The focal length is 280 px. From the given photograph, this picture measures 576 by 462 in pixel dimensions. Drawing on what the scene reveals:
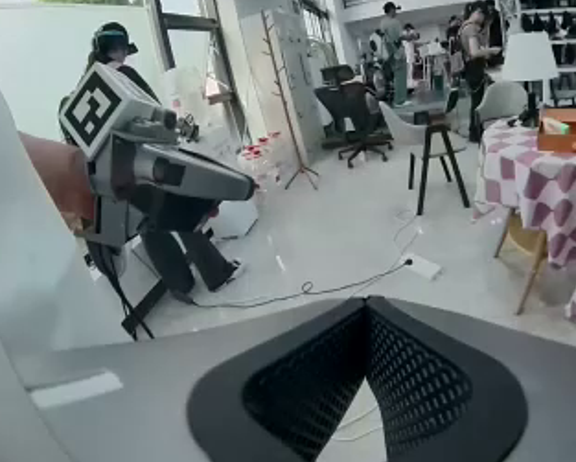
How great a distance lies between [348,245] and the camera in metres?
1.774

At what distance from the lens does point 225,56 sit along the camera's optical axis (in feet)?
9.911

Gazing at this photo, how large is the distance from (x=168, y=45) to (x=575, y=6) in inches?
183.51

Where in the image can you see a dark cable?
[306, 291]

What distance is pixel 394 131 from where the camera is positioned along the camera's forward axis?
1.605 meters

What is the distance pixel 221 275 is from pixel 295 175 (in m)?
1.556

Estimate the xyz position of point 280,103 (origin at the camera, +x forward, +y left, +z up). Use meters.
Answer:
(3.059, 0.138, 1.454)

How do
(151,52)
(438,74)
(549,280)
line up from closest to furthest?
1. (549,280)
2. (151,52)
3. (438,74)

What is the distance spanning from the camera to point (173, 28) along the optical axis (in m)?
2.356

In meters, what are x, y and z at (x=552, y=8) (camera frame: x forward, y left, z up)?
(1.569, -2.966, 2.539)

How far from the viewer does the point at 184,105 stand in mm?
1894

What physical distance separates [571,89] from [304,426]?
3.917 metres

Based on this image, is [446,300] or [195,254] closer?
[446,300]

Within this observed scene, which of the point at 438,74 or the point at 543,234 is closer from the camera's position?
the point at 543,234

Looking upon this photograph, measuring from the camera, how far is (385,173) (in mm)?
2463

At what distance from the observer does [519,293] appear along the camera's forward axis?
38.15 inches

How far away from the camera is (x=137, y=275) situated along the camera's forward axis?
1.810 meters

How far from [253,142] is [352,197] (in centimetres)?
180.9
